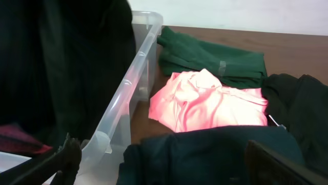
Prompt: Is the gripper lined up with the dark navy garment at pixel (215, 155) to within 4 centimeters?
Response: no

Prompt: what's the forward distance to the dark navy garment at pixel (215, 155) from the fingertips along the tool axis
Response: 6.7 centimeters forward.

